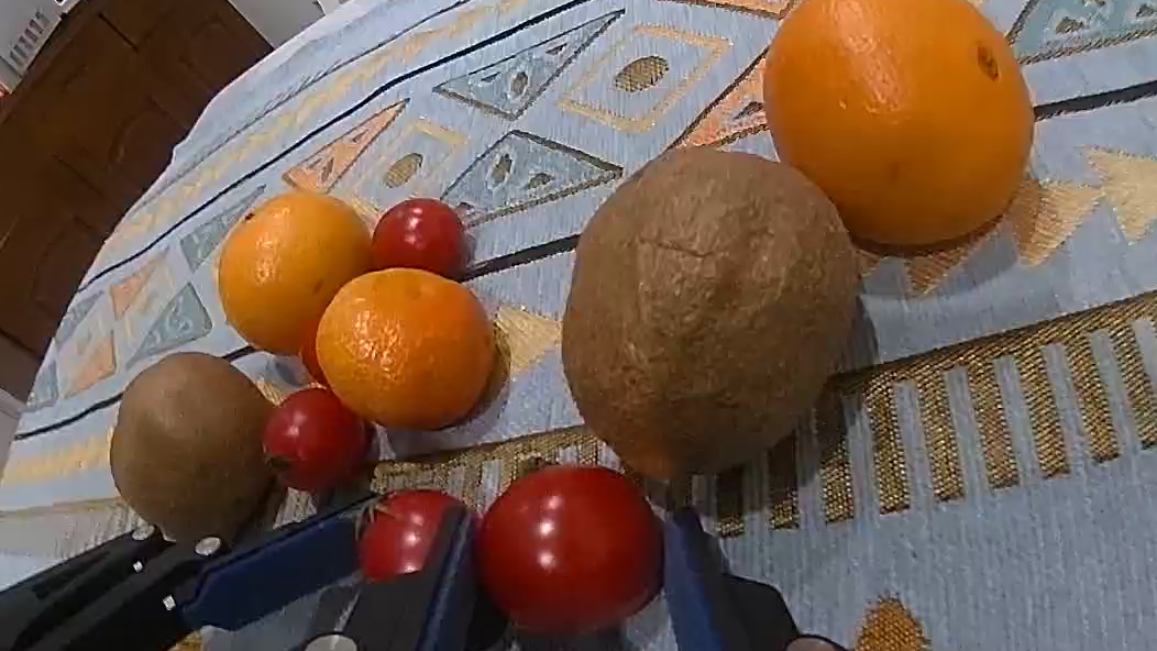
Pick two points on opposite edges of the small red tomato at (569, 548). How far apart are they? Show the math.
Actual size ~ 3.0 cm
Endpoints: (569, 466), (569, 633)
Apparent size = 633 - 466 = 167 px
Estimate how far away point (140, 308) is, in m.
0.345
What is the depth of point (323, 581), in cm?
15.3
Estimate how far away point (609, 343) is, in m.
0.113
